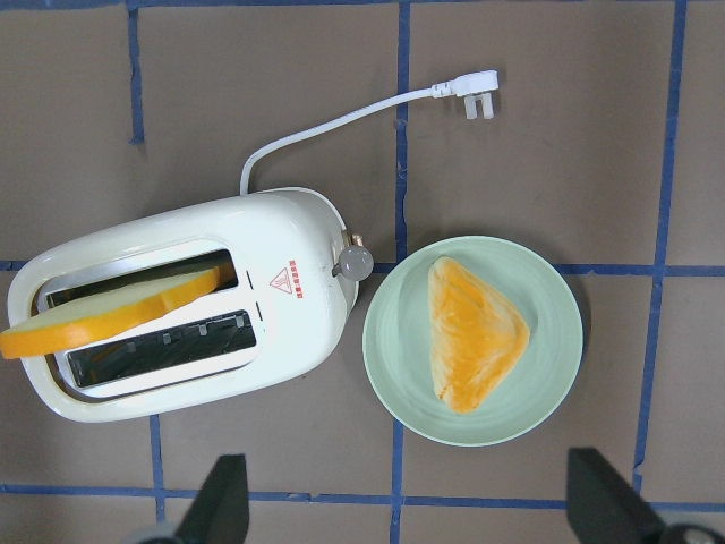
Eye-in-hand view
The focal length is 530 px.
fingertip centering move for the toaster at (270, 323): left: 2.9in, up: 0.1in
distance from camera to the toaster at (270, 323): 13.6in
